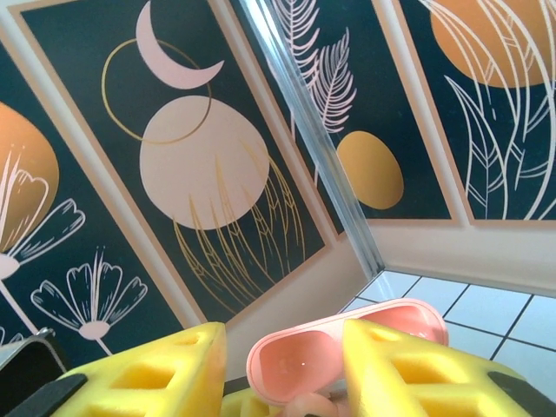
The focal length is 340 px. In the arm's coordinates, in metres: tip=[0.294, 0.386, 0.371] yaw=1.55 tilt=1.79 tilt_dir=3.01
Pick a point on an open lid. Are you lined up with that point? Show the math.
Open lid: at (300, 363)
Spot straight below the gripper: (320, 403)
Gap right in the picture: about -0.002 m
Gap up in the picture: about 0.011 m
Picture right, in the arm's axes = (cos(yaw), sin(yaw)) = (cos(1.55), sin(1.55)) = (0.021, 1.000)
Picture up, in the arm's axes = (-sin(yaw), cos(yaw)) = (-1.000, 0.021)
Move = gap right * picture right + gap up * picture up = -0.002 * (0.021, 1.000) + 0.011 * (-1.000, 0.021) = (-0.011, -0.002) m
New position = tip + move = (0.294, 0.386) + (-0.011, -0.002) = (0.283, 0.384) m
Length of the move = sqrt((-0.011)^2 + (-0.002)^2) = 0.011 m
Lined up (within 0.02 m)? 0.011 < 0.02, so yes
